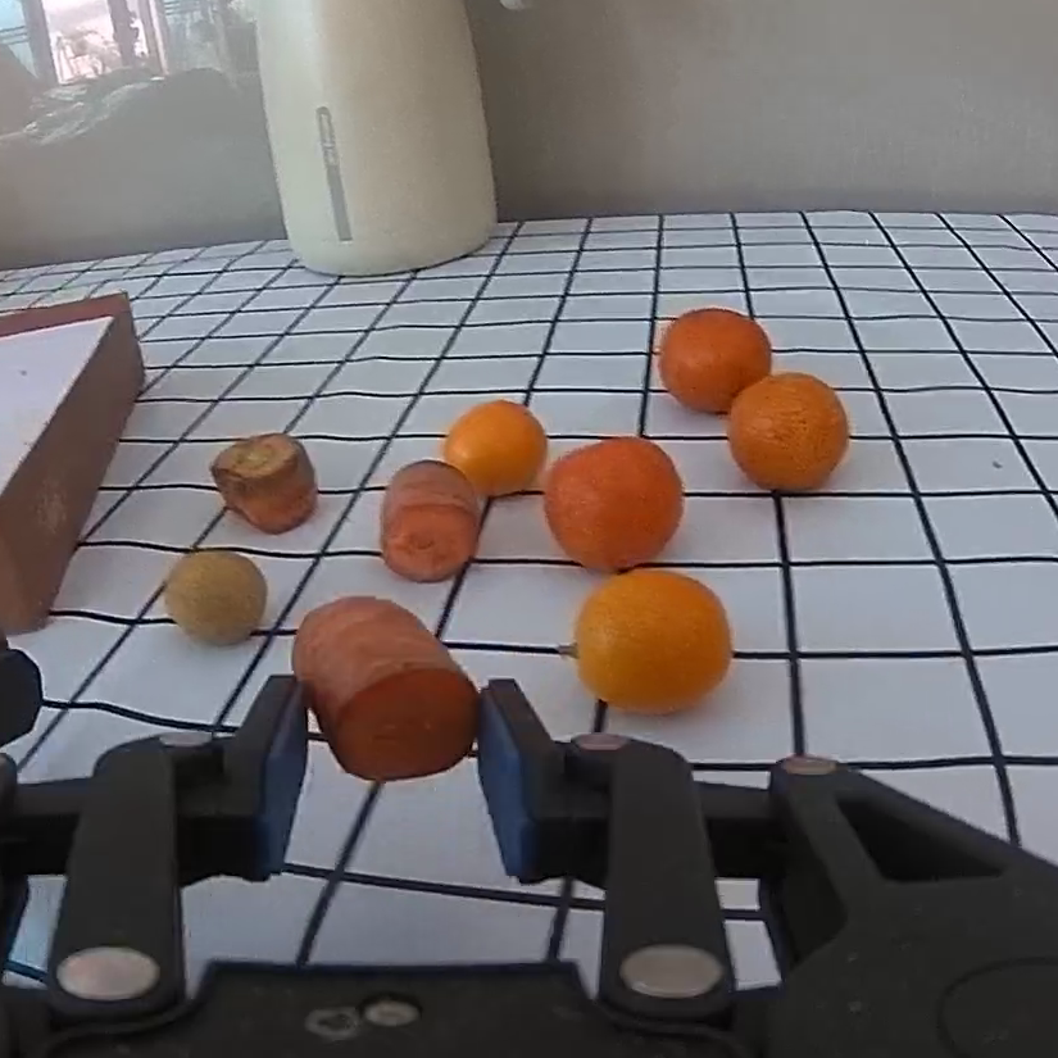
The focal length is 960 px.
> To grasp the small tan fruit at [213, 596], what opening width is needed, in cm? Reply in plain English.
The small tan fruit at [213, 596] has a width of 2.9 centimetres.
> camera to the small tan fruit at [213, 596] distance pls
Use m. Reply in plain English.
From the viewpoint of this photo, the small tan fruit at [213, 596] is 0.255 metres away.
